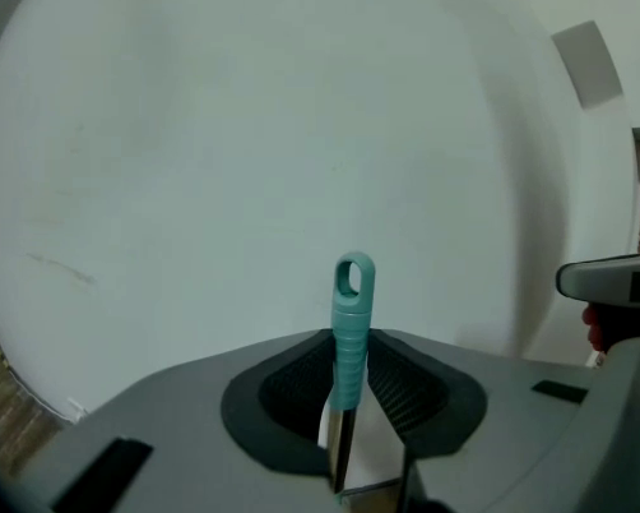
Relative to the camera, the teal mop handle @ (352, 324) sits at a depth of 10 cm.
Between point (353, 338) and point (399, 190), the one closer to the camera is point (353, 338).
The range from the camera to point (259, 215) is 18 cm.
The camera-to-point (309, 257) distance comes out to 20 cm.
